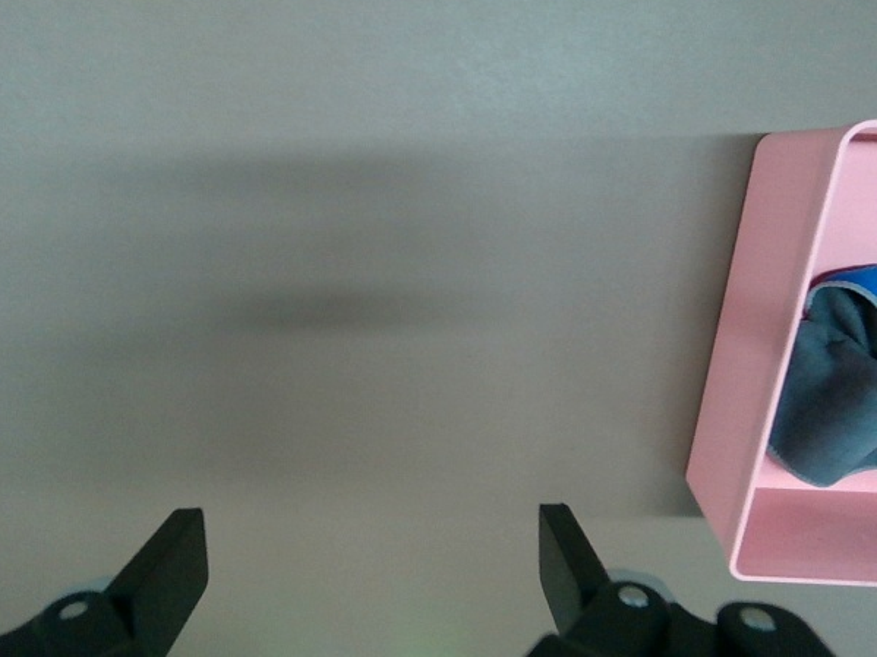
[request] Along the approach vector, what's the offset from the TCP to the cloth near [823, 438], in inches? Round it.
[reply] Approx. 11 in
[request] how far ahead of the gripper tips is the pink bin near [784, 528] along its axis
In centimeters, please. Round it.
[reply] Approx. 28 cm
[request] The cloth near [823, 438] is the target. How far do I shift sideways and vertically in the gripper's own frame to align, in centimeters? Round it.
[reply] 34 cm to the right, 8 cm down
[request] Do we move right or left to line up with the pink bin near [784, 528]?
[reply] Right
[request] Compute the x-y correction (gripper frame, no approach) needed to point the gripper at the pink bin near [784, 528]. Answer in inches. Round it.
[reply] 13 in to the right, 6 in down
